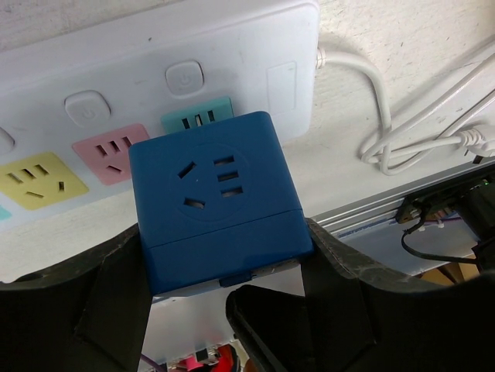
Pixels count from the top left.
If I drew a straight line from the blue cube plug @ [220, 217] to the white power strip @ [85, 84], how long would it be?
about 3.1 inches
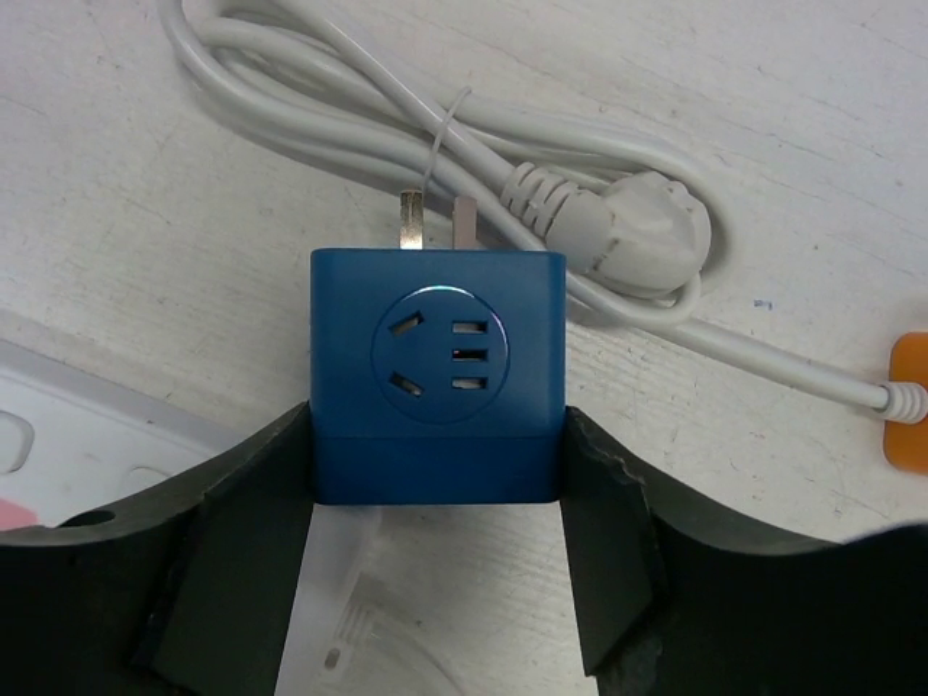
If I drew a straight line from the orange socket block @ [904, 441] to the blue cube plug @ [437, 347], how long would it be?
about 6.7 inches
